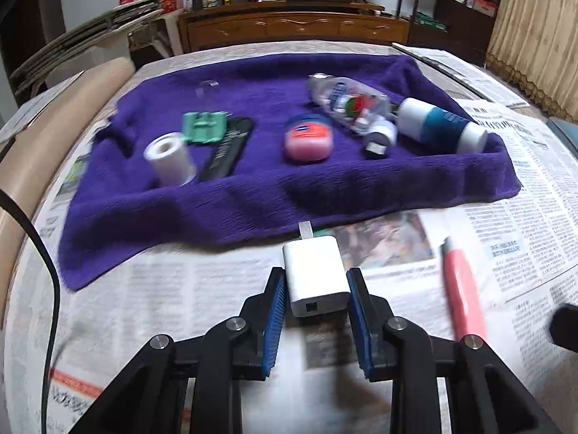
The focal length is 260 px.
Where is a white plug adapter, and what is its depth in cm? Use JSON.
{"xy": [318, 286], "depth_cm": 10.2}
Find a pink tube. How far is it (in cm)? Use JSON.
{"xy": [461, 288], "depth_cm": 12.1}
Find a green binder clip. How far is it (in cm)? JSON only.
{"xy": [205, 128], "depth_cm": 19.2}
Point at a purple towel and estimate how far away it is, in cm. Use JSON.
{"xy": [119, 215], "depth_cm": 11.7}
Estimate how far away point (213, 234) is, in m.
0.133
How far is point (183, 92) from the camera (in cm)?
24.1
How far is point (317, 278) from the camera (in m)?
0.104
